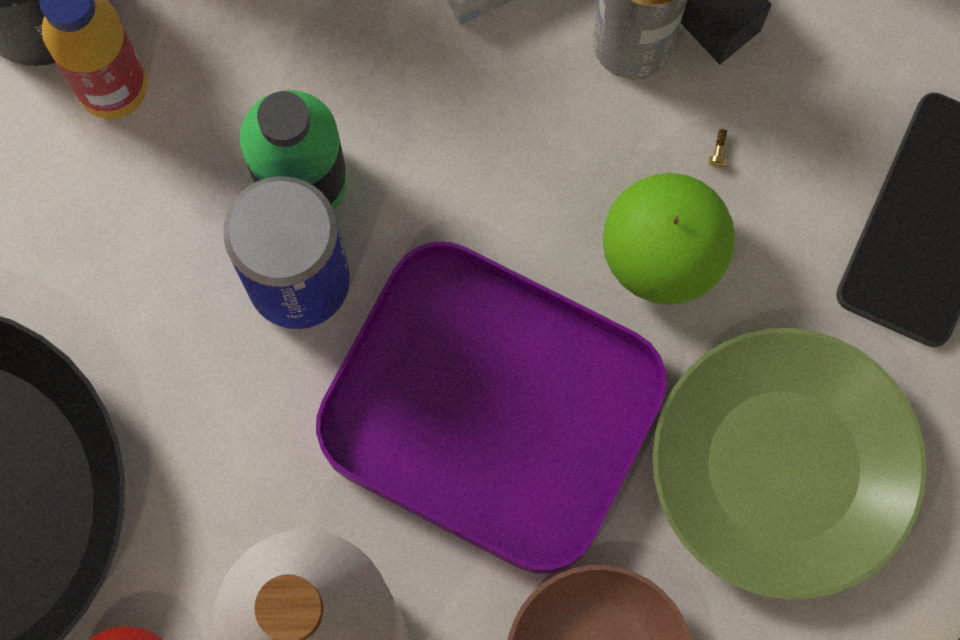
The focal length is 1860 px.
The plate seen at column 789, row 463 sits 1.163 metres from the camera.
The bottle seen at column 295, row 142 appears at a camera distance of 1.091 metres.
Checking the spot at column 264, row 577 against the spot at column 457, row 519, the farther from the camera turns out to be the spot at column 457, row 519.
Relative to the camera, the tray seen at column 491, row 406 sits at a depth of 1.171 metres.
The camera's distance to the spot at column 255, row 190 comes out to 1.078 metres.
